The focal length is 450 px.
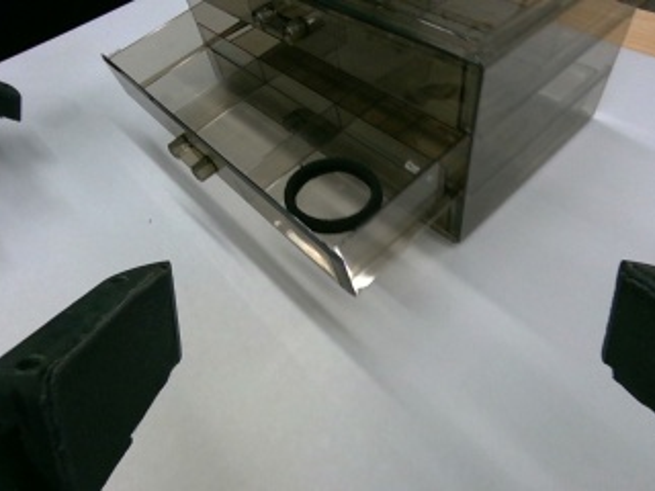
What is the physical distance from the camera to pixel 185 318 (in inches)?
9.16

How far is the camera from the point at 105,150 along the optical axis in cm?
33.2

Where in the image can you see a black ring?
[332,193]

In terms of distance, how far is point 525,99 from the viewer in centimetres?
18.3

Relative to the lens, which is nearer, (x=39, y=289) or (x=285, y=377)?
(x=285, y=377)

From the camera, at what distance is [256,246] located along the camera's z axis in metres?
0.254

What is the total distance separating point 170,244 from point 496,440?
0.655ft

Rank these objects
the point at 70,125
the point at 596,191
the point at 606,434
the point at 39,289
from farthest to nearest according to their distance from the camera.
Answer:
the point at 70,125 > the point at 39,289 > the point at 596,191 > the point at 606,434

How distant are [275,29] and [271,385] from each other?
0.175 meters

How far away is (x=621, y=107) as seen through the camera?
0.274m

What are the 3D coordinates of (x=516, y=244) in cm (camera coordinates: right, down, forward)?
(9.9, -0.1, 22.7)

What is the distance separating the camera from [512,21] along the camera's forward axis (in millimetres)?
159

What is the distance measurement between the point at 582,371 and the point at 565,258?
0.059m

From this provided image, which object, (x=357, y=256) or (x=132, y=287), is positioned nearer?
(x=132, y=287)

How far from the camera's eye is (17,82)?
1.356 ft

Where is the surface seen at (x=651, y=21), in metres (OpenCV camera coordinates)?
(0.270, -0.187, 0.354)

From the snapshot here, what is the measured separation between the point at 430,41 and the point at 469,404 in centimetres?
14.5

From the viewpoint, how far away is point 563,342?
0.631 ft
